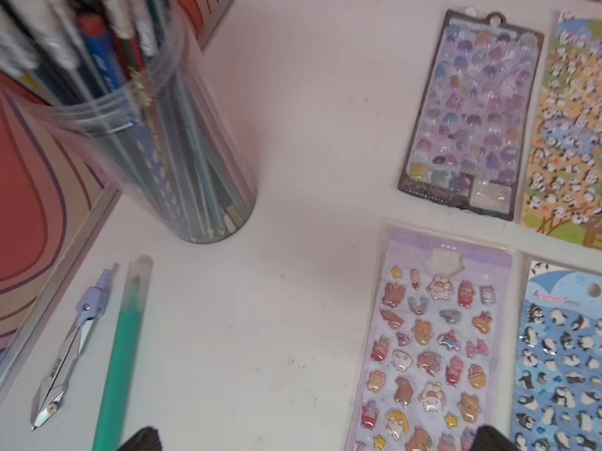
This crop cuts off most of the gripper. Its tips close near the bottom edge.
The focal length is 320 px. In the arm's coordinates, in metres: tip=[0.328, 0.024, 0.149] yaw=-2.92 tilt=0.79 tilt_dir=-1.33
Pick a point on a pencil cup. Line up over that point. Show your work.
Pencil cup: at (151, 132)
Going straight down, the gripper lands at: (319, 409)
Gap right in the image ~ -0.081 m
Gap up in the image ~ 0.129 m
Image right, in the arm's axes = (cos(yaw), sin(yaw)) = (cos(-2.92), sin(-2.92)) = (-0.976, -0.220)
Image up, in the arm's axes = (-sin(yaw), cos(yaw)) = (0.220, -0.976)
Move = gap right * image right + gap up * image up = -0.081 * (-0.976, -0.220) + 0.129 * (0.220, -0.976) = (0.107, -0.108) m
New position = tip + move = (0.328, 0.024) + (0.107, -0.108) = (0.435, -0.084) m
Distance to move = sqrt(0.107**2 + (-0.108)**2) = 0.152 m
Already lined up (within 0.02 m)? 0.152 >= 0.02, so no
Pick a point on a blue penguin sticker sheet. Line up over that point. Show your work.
Blue penguin sticker sheet: at (585, 419)
Going straight down, the gripper lands at: (319, 409)
Gap right in the image ~ 0.184 m
Gap up in the image ~ -0.007 m
Image right, in the arm's axes = (cos(yaw), sin(yaw)) = (cos(-2.92), sin(-2.92)) = (-0.976, -0.220)
Image up, in the arm's axes = (-sin(yaw), cos(yaw)) = (0.220, -0.976)
Move = gap right * image right + gap up * image up = 0.184 * (-0.976, -0.220) + (-0.007) * (0.220, -0.976) = (-0.181, -0.034) m
New position = tip + move = (0.328, 0.024) + (-0.181, -0.034) = (0.147, -0.010) m
Distance to move = sqrt((-0.181)**2 + (-0.034)**2) = 0.184 m
Already lined up (within 0.02 m)? 0.184 >= 0.02, so no
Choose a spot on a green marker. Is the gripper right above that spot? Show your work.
Green marker: at (109, 427)
Going straight down, the gripper lands at: (319, 409)
Gap right in the image ~ -0.152 m
Gap up in the image ~ -0.011 m
Image right, in the arm's axes = (cos(yaw), sin(yaw)) = (cos(-2.92), sin(-2.92)) = (-0.976, -0.220)
Image up, in the arm's axes = (-sin(yaw), cos(yaw)) = (0.220, -0.976)
Move = gap right * image right + gap up * image up = -0.152 * (-0.976, -0.220) + (-0.011) * (0.220, -0.976) = (0.146, 0.044) m
New position = tip + move = (0.328, 0.024) + (0.146, 0.044) = (0.474, 0.068) m
Distance to move = sqrt(0.146**2 + 0.044**2) = 0.152 m
Lined up (within 0.02 m)? 0.152 >= 0.02, so no
